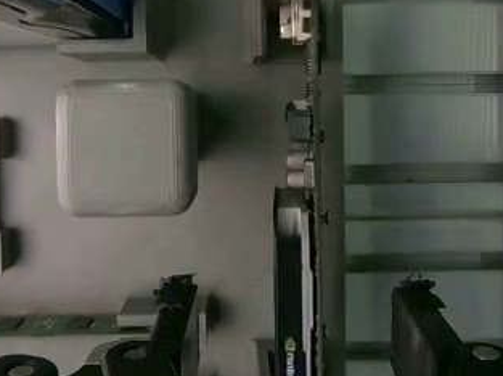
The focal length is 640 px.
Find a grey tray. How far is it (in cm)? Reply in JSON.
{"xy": [126, 151], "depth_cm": 13.2}
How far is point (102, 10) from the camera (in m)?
0.203
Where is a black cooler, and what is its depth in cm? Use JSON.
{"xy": [291, 318], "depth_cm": 20.0}
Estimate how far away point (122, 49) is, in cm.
23.1
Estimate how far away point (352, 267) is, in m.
0.280
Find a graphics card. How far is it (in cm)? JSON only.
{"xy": [294, 206], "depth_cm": 20.2}
